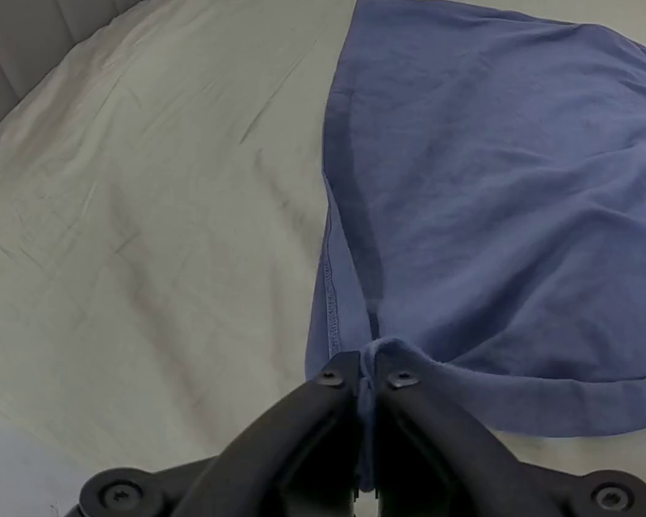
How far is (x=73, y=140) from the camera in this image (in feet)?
0.98

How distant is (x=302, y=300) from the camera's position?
0.18 m

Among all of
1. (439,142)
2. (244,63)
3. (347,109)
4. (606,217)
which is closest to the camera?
(606,217)

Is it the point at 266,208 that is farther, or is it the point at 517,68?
the point at 517,68

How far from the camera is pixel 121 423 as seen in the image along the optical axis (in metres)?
0.16

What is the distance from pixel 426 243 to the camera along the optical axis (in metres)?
0.19

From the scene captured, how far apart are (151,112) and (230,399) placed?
0.28 meters

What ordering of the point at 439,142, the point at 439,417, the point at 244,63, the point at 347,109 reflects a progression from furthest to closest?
the point at 244,63, the point at 347,109, the point at 439,142, the point at 439,417

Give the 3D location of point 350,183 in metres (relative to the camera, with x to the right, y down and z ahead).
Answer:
(0.017, -0.048, 0.218)

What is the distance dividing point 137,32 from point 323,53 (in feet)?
1.20

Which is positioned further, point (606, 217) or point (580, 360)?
point (606, 217)

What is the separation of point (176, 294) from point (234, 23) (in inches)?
15.07

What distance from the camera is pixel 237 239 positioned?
20.9 cm

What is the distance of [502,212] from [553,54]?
0.24 m

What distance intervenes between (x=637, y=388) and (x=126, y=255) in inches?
12.43

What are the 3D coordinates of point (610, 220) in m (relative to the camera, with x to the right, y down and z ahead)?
(0.181, -0.018, 0.167)

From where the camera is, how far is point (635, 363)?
131 millimetres

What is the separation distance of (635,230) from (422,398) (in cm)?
19.8

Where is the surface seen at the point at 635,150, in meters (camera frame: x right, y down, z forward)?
(0.252, -0.078, 0.191)

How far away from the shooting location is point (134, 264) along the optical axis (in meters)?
0.21

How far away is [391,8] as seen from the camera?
33.1 cm

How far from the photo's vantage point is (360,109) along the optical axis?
0.26m

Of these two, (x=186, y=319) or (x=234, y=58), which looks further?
(x=234, y=58)
